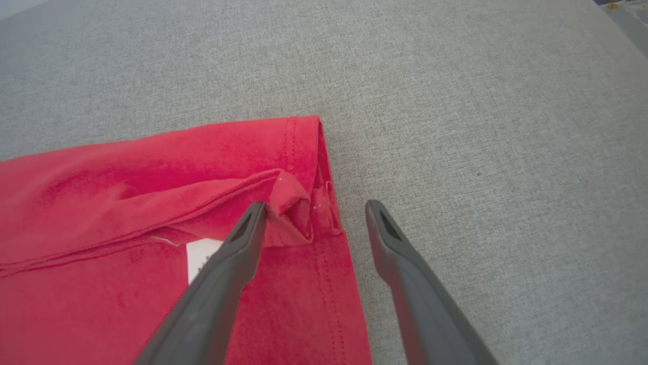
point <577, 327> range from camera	11.9 cm
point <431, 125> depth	14.8 cm
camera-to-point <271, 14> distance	18.6 cm
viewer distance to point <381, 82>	15.9 cm
